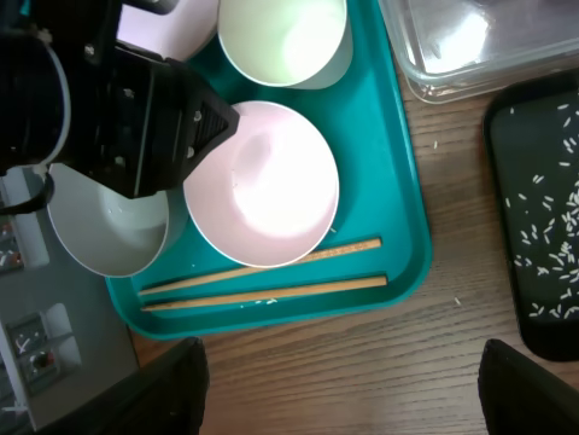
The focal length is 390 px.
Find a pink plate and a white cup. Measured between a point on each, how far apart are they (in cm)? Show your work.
Pink plate: pixel (263, 185), depth ≈ 32.3 cm
White cup: pixel (285, 36), depth ≈ 23.4 cm
Gap across the image ≈ 8.8 cm
Depth gap = 32.3 - 23.4 = 8.9 cm
Straight-line distance = sqrt(gap across the image^2 + depth gap^2) = sqrt(8.8^2 + 8.9^2) = 12.5 cm
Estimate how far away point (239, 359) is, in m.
0.37
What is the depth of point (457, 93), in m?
0.28
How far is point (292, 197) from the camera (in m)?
0.32
